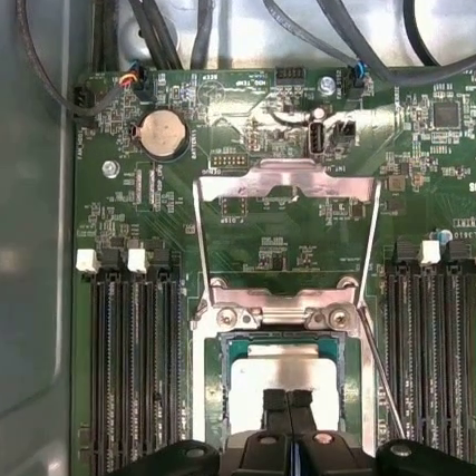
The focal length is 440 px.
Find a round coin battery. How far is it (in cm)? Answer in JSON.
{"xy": [161, 134], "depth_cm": 18.7}
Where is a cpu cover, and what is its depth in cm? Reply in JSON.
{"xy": [282, 178], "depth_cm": 18.1}
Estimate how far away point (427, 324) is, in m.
0.18
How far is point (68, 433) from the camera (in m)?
0.19
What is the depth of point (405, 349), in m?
0.18
